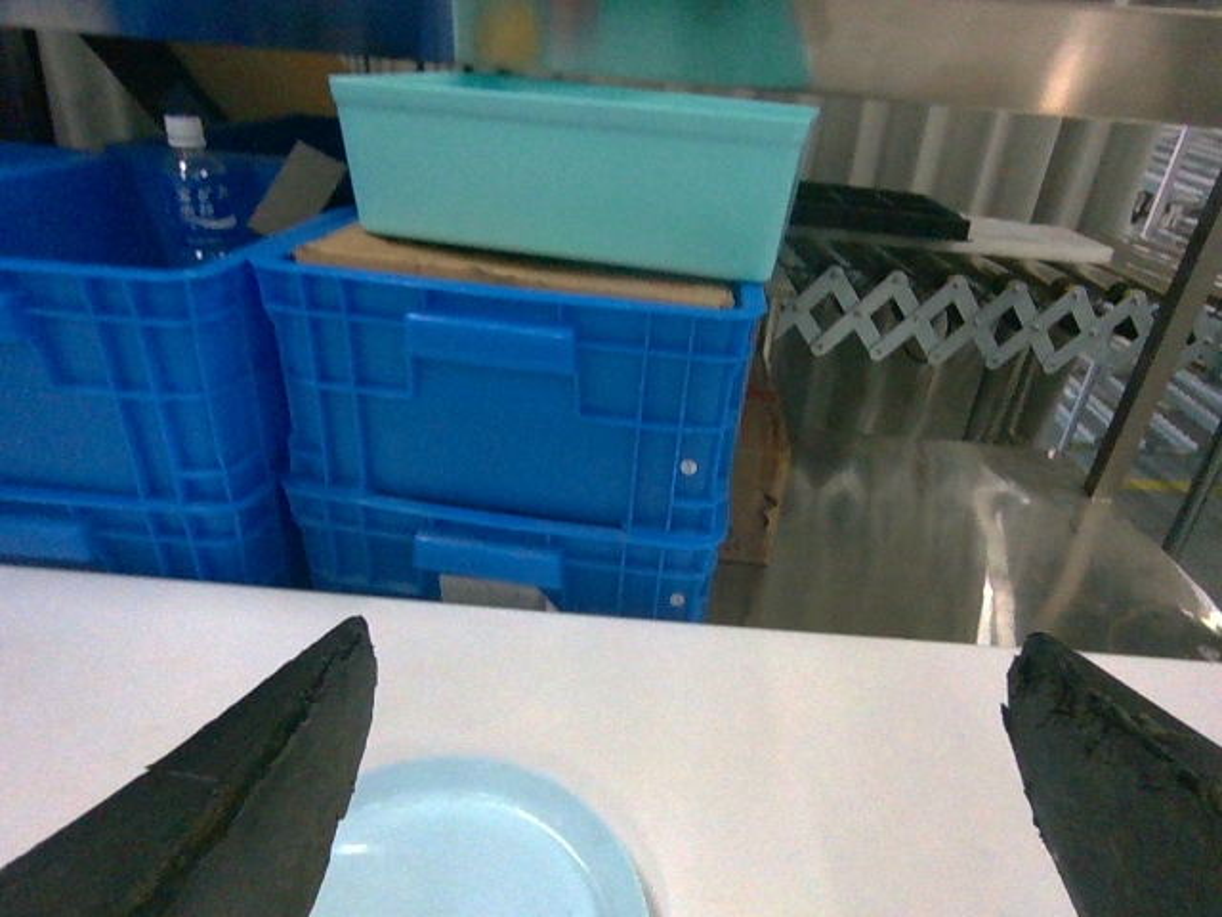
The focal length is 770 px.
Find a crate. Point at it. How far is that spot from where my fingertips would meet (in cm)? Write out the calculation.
Where the fingertips would meet: at (691, 649), depth ≈ 10.1 cm
Crate: at (379, 545), depth ≈ 55.3 cm
Ahead = object depth - fingertip depth = 55.3 - 10.1 = 45.2 cm
Right of the fingertips ≈ -18.5 cm
Down from the fingertips ≈ 2.7 cm
Total distance = √(ahead² + right² + down²) = √(45.2² + (-18.5)² + 2.7²) = 48.9 cm
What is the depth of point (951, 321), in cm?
142.2
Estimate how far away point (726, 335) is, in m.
0.458
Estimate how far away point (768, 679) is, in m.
0.479
